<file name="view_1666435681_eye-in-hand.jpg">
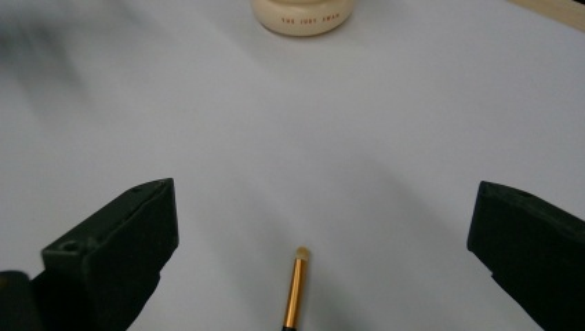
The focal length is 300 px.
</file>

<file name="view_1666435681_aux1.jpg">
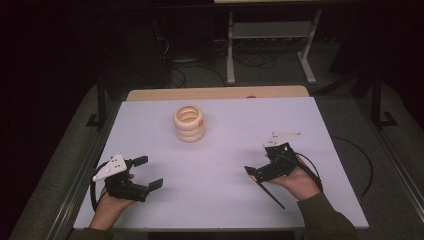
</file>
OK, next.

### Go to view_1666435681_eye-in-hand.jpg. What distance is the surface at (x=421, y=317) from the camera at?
About 15.7 centimetres.

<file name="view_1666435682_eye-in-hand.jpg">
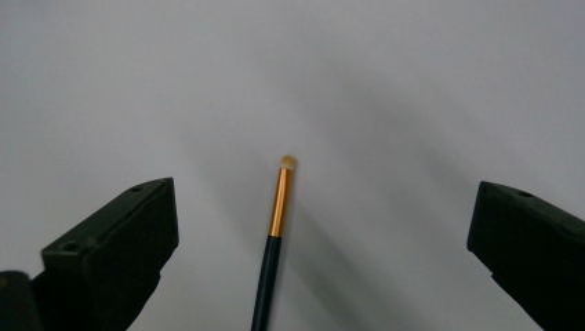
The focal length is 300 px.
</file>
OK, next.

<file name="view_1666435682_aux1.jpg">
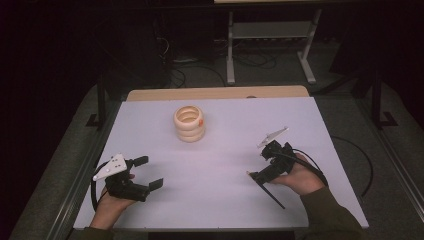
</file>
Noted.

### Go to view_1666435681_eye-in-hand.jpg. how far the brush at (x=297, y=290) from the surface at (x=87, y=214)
About 14.9 centimetres.

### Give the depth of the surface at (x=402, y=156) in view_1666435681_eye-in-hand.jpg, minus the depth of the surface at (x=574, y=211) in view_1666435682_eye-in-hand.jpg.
5.7 centimetres.

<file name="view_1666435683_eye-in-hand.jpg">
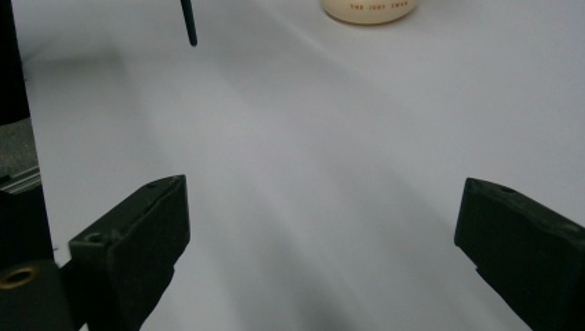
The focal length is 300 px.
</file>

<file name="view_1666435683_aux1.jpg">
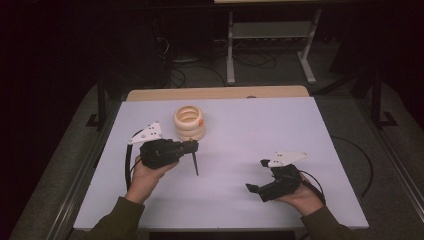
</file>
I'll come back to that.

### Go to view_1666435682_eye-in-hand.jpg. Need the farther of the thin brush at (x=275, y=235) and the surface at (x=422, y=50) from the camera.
The surface at (x=422, y=50).

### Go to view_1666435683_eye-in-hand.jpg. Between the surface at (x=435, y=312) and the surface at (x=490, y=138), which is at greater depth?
The surface at (x=490, y=138).

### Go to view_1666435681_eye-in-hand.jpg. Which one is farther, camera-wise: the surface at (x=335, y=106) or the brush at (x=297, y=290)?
The surface at (x=335, y=106).

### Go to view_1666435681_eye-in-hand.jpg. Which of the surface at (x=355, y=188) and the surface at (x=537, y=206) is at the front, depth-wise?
The surface at (x=537, y=206).

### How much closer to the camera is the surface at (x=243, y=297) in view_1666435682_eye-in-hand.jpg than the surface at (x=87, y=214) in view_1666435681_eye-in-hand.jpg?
4.9 centimetres.

